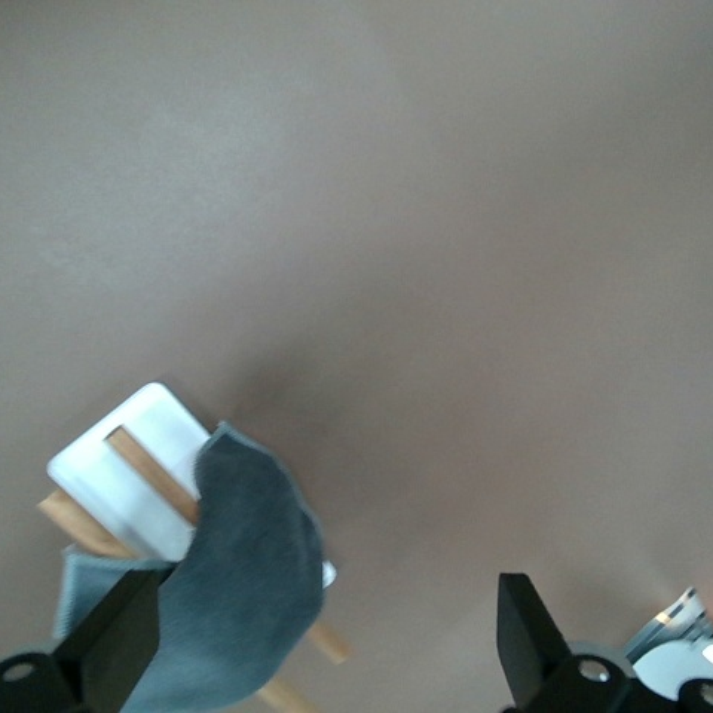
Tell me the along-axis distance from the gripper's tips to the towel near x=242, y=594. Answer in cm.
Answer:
17.5 centimeters.
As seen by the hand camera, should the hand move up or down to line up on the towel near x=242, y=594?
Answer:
Down.
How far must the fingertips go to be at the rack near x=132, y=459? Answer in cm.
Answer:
23.5 centimeters.
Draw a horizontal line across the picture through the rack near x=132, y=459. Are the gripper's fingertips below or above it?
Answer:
Below.
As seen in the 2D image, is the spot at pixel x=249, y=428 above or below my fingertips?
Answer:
Above.
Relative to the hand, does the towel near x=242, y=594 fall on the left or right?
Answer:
Left.
